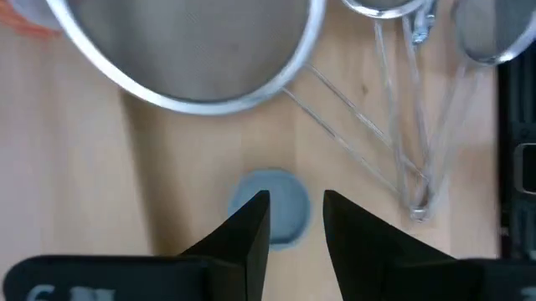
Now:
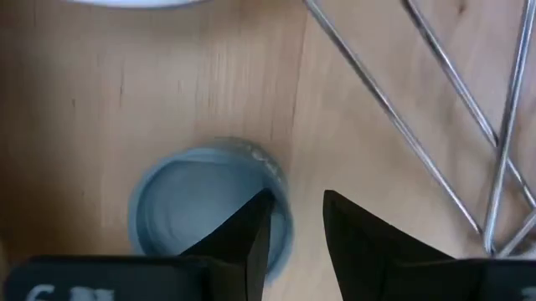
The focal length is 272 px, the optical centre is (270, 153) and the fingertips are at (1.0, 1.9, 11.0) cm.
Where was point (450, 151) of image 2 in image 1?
[375, 156]
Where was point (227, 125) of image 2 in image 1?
[261, 162]
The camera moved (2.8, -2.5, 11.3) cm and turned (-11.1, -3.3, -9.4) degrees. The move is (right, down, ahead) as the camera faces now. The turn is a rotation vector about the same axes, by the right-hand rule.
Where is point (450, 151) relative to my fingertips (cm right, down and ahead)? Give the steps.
In image 1: (375, 156)
Lens distortion: small
Without the rotation = (375, 156) rotated by (11.1, 3.3, 9.4) degrees = (397, 122)
Parallax in x = 397 − 450 = -53 px
Pixels from centre = 397 − 270 = 127 px
Depth = (focal length × move right − pixels from centre × move ahead) ÷ parallax = (272 × 2.8 − 127 × 11.3) ÷ (-53) = (761.6 − 1435.1) ÷ (-53) = -673.5 ÷ (-53) = 12.7 cm
Right of the camera = (x − centre x) × depth ÷ focal length = (450 − 270) × 12.7 ÷ 272 = 8.4 cm
Down from the camera = (y − centre y) × depth ÷ focal length = (151 − 153) × 12.7 ÷ 272 = -0.1 cm
From the fingertips = (right, down, depth) − fingertips = (8.4, -0.1, 12.7) − (1.0, 1.9, 11.0) = (7.4, -2.0, 1.7) cm
Between the fingers? no
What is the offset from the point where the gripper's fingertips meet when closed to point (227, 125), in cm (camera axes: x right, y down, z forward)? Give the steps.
In image 1: (261, 162)
Lens distortion: small
Without the rotation = (261, 162) rotated by (11.1, 3.3, 9.4) degrees = (280, 109)
Parallax in x = 280 − 227 = 53 px
Pixels from centre = 280 − 270 = 10 px
Depth = (focal length × move right − pixels from centre × move ahead) ÷ parallax = (272 × 2.8 − 10 × 11.3) ÷ 53 = (761.6 − 113) ÷ 53 = 648.6 ÷ 53 = 12.2 cm
Right of the camera = (x − centre x) × depth ÷ focal length = (227 − 270) × 12.2 ÷ 272 = -1.9 cm
Down from the camera = (y − centre y) × depth ÷ focal length = (125 − 153) × 12.2 ÷ 272 = -1.3 cm
From the fingertips = (right, down, depth) − fingertips = (-1.9, -1.3, 12.2) − (1.0, 1.9, 11.0) = (-2.9, -3.2, 1.2) cm
Between the fingers? no
